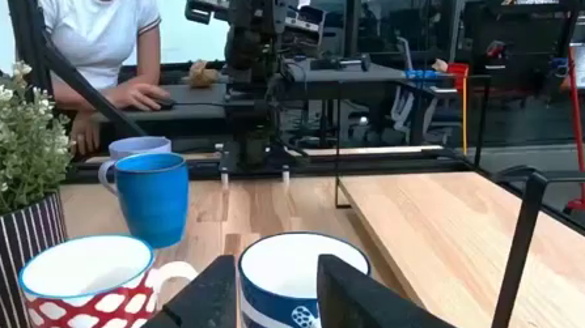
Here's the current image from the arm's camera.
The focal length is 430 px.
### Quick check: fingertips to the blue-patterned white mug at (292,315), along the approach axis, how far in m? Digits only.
0.101

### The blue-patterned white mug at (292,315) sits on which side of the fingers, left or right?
right

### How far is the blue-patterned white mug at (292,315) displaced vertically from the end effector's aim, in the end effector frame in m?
0.086 down

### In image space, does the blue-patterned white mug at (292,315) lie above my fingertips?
no

